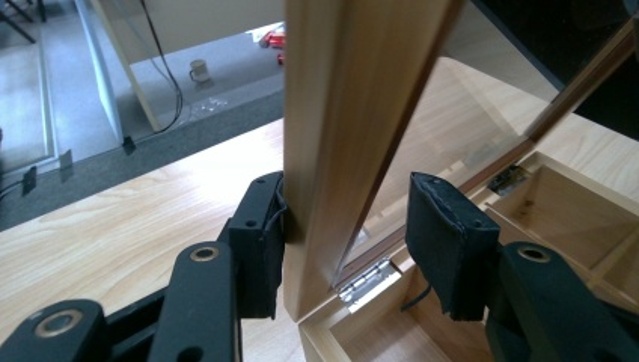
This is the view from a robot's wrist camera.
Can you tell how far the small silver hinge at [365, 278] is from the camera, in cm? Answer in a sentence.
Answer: Looking through the camera, the small silver hinge at [365, 278] is about 19.1 centimeters away.
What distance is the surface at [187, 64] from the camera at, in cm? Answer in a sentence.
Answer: Along the camera's viewing axis, the surface at [187, 64] is 201.3 centimeters out.
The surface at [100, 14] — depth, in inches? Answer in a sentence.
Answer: The range from the camera to the surface at [100, 14] is 45.2 inches.
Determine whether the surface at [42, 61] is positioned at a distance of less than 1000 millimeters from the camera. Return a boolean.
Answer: false
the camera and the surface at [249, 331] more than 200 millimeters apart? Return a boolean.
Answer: true
